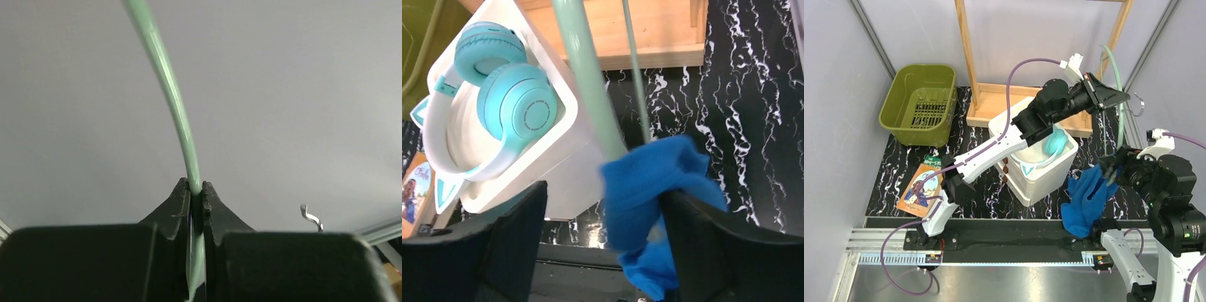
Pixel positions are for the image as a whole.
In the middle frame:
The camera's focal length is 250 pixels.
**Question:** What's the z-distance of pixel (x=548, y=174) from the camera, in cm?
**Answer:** 30.4 cm

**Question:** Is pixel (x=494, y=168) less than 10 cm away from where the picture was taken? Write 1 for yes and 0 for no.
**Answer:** 0

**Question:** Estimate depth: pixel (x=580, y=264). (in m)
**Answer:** 0.486 m

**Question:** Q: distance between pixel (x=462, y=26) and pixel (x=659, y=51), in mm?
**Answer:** 571 mm

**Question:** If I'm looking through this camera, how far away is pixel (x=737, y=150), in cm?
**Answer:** 44.9 cm

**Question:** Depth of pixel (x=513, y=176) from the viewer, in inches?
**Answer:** 10.8 in

